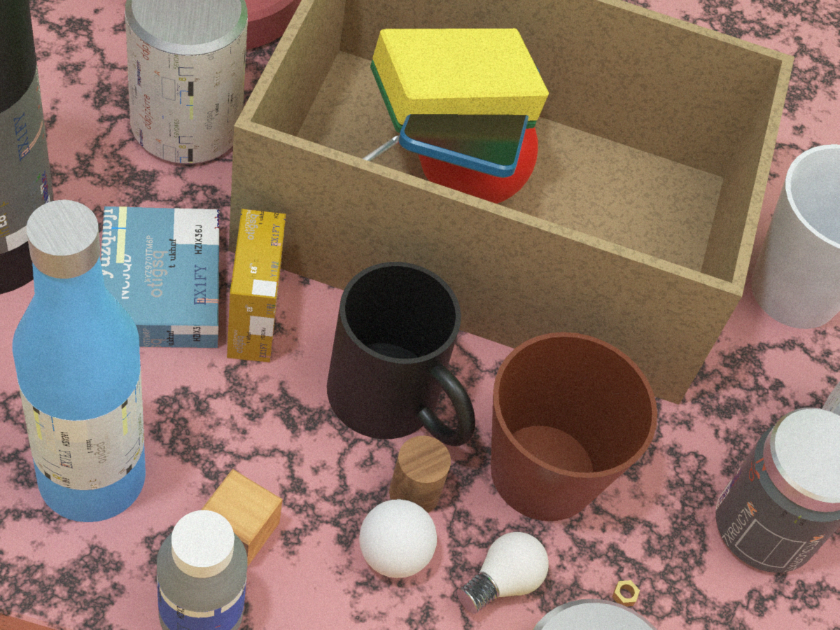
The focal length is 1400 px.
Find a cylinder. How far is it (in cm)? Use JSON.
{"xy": [421, 472], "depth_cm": 77.4}
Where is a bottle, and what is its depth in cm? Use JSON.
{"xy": [78, 372], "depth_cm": 65.4}
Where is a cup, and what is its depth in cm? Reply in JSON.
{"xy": [566, 423], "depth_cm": 84.0}
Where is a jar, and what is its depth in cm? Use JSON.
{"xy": [785, 493], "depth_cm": 75.0}
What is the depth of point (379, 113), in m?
0.969
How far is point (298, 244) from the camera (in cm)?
86.2
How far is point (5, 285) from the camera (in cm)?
84.4
